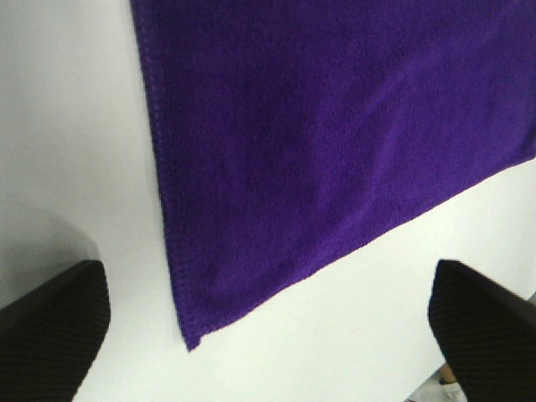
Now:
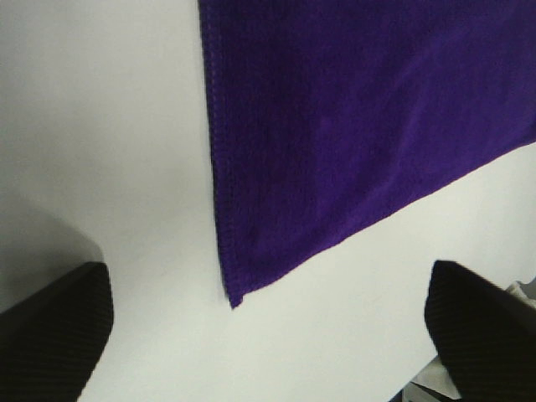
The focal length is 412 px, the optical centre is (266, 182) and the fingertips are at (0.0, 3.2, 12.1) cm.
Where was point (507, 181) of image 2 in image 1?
[498, 201]
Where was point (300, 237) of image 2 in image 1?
[265, 272]
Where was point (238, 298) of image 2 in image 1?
[195, 340]
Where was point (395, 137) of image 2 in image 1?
[368, 163]
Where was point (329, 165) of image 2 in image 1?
[296, 196]
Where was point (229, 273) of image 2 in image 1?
[184, 314]
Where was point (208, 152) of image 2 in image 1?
[157, 188]
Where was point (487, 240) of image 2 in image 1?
[480, 259]
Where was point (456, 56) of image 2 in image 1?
[435, 79]
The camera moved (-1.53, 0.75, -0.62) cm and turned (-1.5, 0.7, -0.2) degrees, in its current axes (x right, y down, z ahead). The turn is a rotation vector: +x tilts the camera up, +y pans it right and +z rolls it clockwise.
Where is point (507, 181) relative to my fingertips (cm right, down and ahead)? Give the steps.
Same point in image 1: (498, 201)
Lens distortion: small
Without the rotation = (498, 201) rotated by (1.5, -0.7, 0.2) degrees = (491, 191)
Parallax in x = 491 - 507 = -16 px
Pixels from centre = 491 - 266 = 225 px
Depth = (focal length * move right - pixels from centre * move ahead) / parallax = (412 * (-1.53) - 225 * (-0.62)) / (-16) = (-630.36 - (-139.5)) / (-16) = -490.86 / (-16) = 30.7 cm
Right of the camera: about 17.7 cm
Down from the camera: about -0.1 cm
Offset = (right, down, depth) - fingertips = (17.7, -0.1, 30.7) - (0.0, 3.2, 12.1) = (17.7, -3.3, 18.6) cm
Between the fingers? no
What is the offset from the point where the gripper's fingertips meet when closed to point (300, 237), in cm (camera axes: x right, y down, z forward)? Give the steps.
Same point in image 1: (265, 272)
Lens distortion: small
Without the rotation = (265, 272) rotated by (1.5, -0.7, 0.2) degrees = (260, 261)
Parallax in x = 260 - 300 = -40 px
Pixels from centre = 260 - 266 = -6 px
Depth = (focal length * move right - pixels from centre * move ahead) / parallax = (412 * (-1.53) - (-6) * (-0.62)) / (-40) = (-630.36 - 3.72) / (-40) = -634.08 / (-40) = 15.9 cm
Right of the camera = (x - centre x) * depth / focal length = (300 - 266) * 15.9 / 412 = 1.3 cm
Down from the camera = (y - centre y) * depth / focal length = (237 - 182) * 15.9 / 412 = 2.1 cm
Offset = (right, down, depth) - fingertips = (1.3, 2.1, 15.9) - (0.0, 3.2, 12.1) = (1.3, -1.1, 3.8) cm
Between the fingers? no
